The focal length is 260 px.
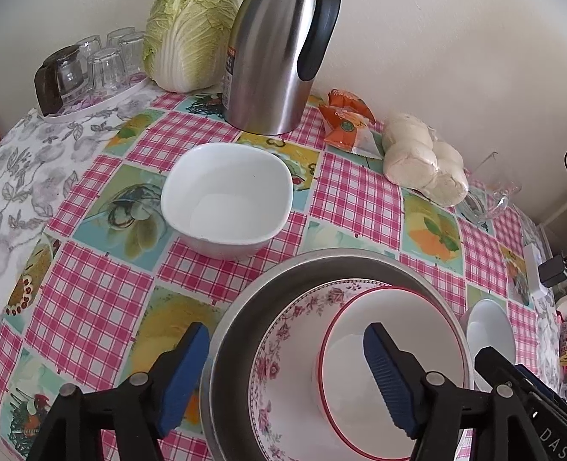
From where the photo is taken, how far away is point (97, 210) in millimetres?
242

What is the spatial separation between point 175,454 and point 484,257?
1.581ft

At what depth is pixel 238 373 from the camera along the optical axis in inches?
5.79

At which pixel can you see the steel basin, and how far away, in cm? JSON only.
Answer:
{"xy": [225, 375], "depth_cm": 14.4}

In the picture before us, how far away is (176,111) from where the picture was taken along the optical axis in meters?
0.36

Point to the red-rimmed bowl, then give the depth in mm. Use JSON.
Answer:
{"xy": [347, 370], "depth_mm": 187}

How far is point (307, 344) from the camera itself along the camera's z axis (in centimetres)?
19.4

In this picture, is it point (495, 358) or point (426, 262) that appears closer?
point (495, 358)

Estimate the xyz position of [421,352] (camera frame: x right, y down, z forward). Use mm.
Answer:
(106, 90, 164)

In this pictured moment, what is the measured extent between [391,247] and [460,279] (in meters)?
0.12

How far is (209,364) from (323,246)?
0.575ft

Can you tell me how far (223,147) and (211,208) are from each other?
0.07 m

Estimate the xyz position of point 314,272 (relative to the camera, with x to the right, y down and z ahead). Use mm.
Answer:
(24, 32, 201)

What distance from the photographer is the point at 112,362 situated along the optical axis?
171 millimetres

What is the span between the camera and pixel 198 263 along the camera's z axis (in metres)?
0.24

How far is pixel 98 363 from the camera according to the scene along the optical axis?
166 millimetres

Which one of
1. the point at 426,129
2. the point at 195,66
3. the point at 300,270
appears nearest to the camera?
the point at 300,270

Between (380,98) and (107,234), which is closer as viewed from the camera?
(107,234)

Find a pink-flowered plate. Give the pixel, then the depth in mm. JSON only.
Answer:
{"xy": [285, 392], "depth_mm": 167}

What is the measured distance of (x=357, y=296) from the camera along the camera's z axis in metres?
0.15
